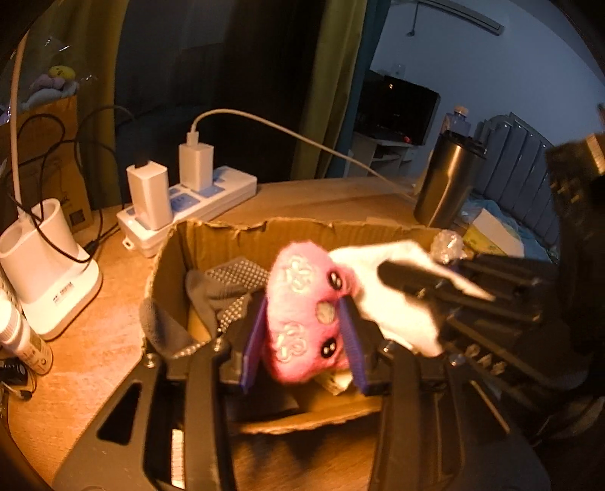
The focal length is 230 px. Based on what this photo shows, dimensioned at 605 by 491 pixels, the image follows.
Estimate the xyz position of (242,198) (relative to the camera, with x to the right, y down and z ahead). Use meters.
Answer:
(-0.079, -0.062, 0.306)

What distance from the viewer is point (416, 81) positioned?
1.38 m

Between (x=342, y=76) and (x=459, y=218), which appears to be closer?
(x=459, y=218)

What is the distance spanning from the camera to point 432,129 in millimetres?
1546

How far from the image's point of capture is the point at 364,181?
1.509 ft

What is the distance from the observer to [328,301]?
0.371ft

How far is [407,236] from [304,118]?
2.311 feet

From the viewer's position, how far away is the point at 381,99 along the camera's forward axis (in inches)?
54.00

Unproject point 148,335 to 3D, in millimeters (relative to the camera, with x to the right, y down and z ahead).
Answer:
(-65, 39, 78)

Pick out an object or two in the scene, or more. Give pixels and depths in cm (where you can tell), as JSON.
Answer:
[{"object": "white cup-shaped stand", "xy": [49, 264]}, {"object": "wooden tabletop", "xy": [95, 359]}, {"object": "open brown cardboard box", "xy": [227, 234], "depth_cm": 15.8}]

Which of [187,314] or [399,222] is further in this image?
[399,222]

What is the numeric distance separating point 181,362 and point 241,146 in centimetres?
76.7

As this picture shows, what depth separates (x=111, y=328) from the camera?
13.0 centimetres

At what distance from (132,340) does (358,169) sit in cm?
118.0

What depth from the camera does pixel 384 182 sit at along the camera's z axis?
1.575 ft

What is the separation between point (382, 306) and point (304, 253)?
0.06 meters

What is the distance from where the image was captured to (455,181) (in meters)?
0.28

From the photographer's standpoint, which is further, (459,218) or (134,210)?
(459,218)
